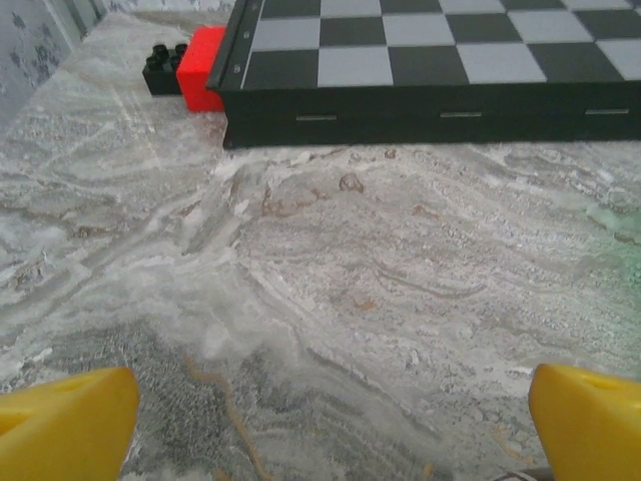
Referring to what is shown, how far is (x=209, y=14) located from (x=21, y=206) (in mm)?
246

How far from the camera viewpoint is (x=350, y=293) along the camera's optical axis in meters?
0.18

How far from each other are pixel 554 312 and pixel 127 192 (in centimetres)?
22.4

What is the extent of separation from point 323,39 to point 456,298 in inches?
6.71

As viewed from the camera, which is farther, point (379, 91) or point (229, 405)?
point (379, 91)

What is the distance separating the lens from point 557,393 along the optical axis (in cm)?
8.2

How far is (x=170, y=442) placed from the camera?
0.14 metres

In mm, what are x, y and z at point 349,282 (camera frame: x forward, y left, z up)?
(181, -11, -19)

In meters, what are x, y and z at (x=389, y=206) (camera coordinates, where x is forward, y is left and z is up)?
(0.207, -0.034, 0.018)

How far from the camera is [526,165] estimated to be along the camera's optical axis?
0.728 feet

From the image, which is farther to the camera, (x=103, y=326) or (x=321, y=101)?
(x=321, y=101)

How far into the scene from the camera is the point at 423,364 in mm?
157

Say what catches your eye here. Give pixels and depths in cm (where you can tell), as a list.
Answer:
- red block [205, 64]
- black block [162, 71]: 26.2 cm

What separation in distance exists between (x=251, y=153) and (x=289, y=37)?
0.08 metres

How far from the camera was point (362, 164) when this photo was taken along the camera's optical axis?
227mm

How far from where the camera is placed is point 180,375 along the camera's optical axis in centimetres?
15.7

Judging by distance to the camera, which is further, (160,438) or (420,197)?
(420,197)

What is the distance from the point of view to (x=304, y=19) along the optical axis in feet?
0.83
